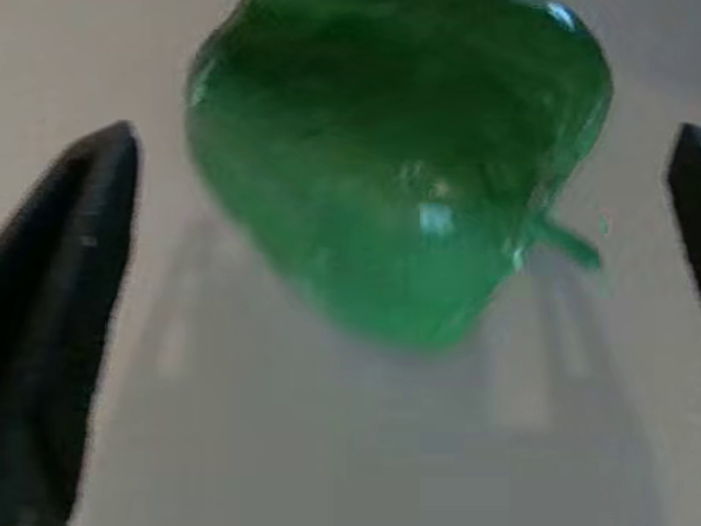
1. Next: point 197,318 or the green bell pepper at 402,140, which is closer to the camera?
the green bell pepper at 402,140
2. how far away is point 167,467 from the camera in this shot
18.4 cm
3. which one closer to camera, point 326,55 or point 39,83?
point 326,55
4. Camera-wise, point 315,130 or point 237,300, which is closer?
point 315,130
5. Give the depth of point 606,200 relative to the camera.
23.6 cm
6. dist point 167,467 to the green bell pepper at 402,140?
8.2 cm
